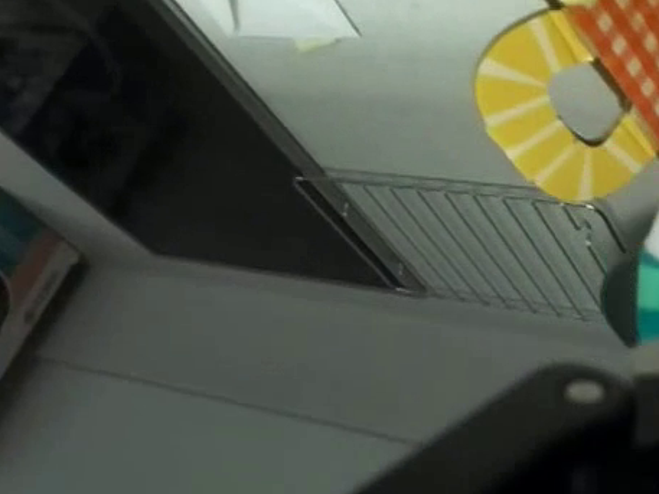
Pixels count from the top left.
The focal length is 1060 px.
**Question:** Give me the depth of the yellow handle at (x=516, y=97).
**Answer:** 33.2 cm.

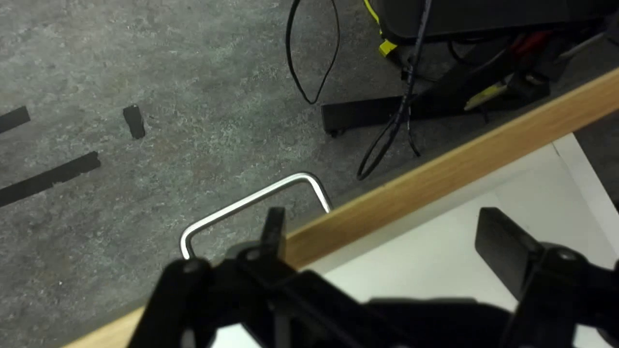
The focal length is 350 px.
**Question:** Give me the depth of the surface at (x=325, y=25).
**Answer:** 106.2 cm.

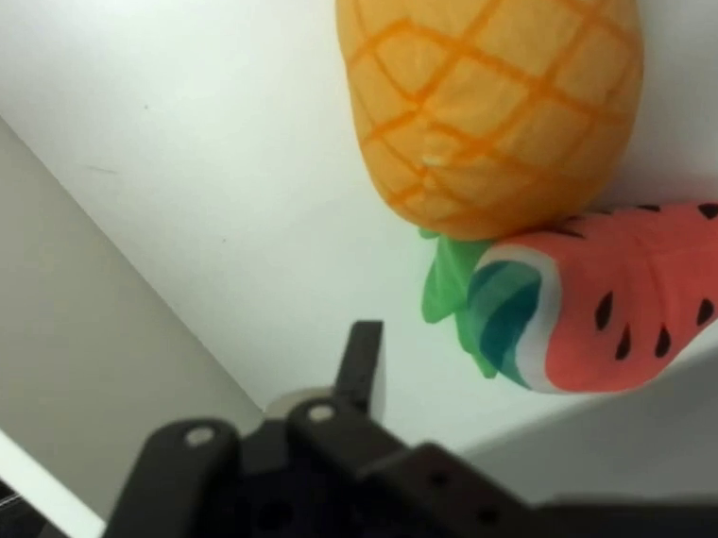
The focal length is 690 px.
**Question:** Give me the depth of the soft red watermelon slice at (x=650, y=300).
**Answer:** 19.4 cm.

